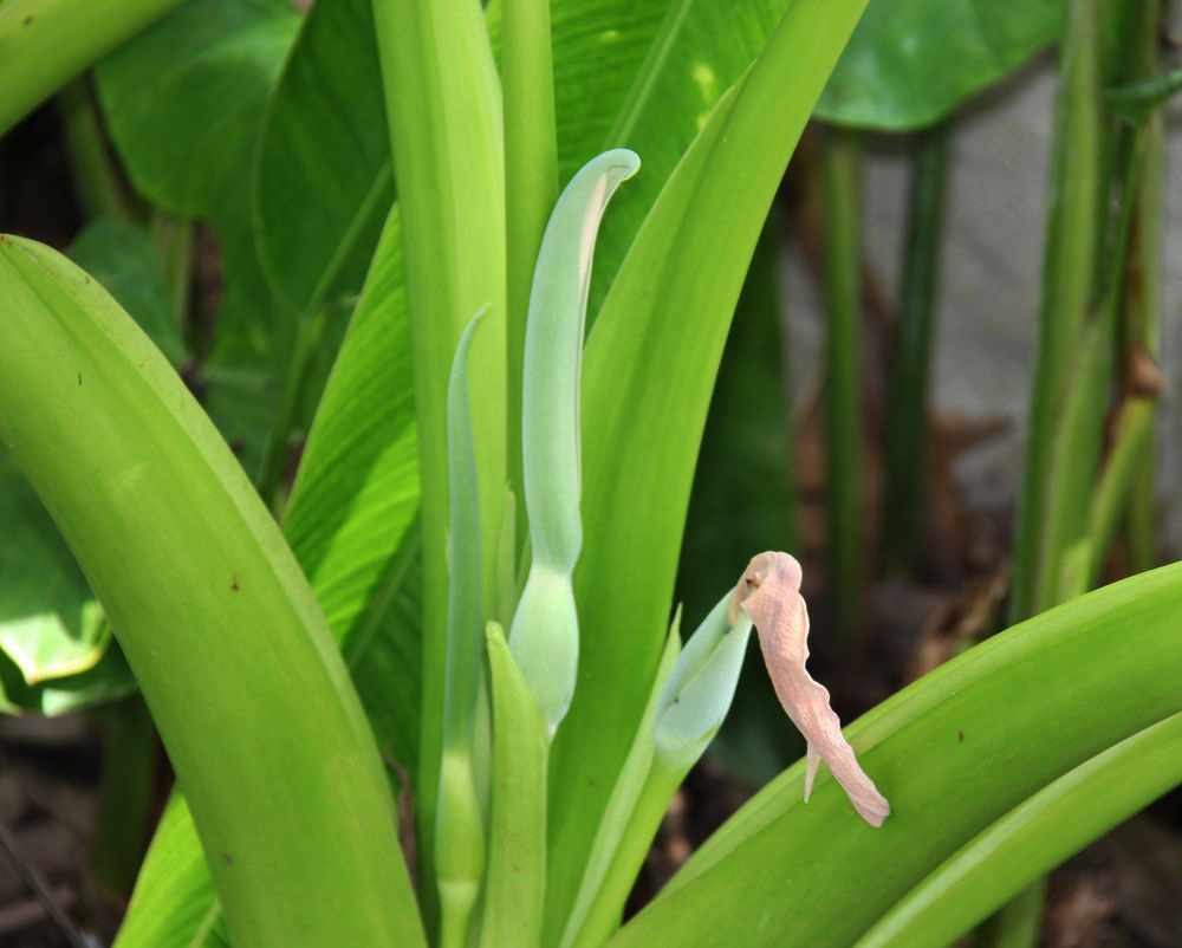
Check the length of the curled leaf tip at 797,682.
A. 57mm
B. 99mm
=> B
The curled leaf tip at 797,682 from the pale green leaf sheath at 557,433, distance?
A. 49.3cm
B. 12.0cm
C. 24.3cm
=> B
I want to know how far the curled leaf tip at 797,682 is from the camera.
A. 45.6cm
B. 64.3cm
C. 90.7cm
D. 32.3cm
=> B
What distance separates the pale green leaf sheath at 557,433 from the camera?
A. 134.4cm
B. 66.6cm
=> B
